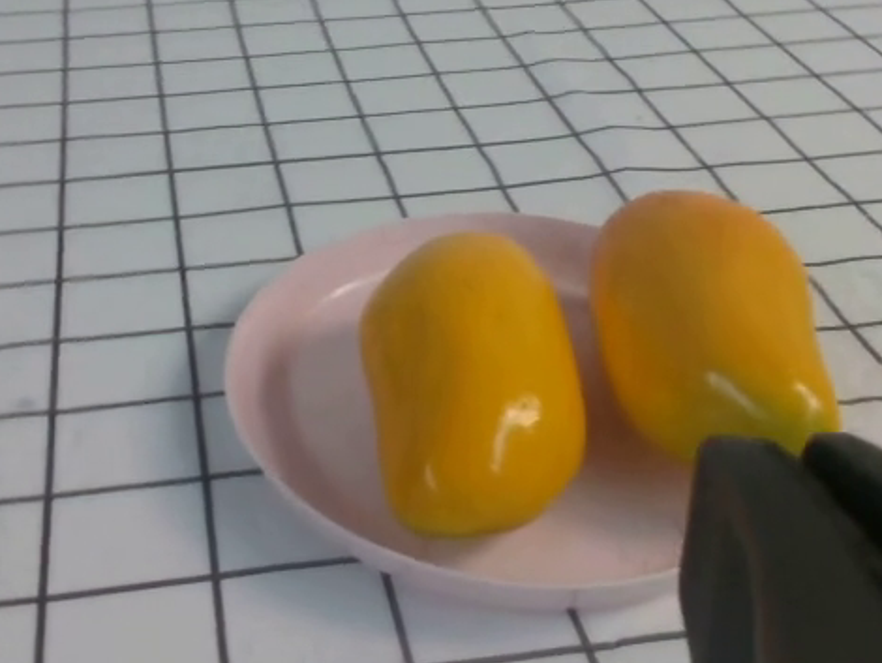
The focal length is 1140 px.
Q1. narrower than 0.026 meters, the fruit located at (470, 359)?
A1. no

